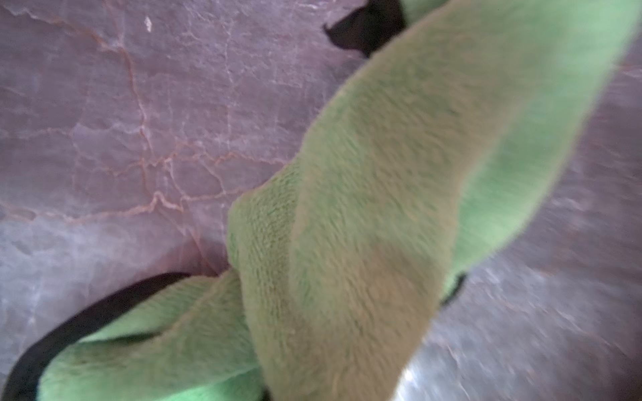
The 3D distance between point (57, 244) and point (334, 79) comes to 6 inches.
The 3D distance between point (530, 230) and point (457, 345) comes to 2 inches.
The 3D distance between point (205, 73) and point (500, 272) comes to 6 inches.
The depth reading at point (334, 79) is 4 inches.
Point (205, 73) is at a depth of 4 inches.
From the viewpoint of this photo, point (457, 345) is 4 inches away.
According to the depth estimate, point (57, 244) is 4 inches from the camera.
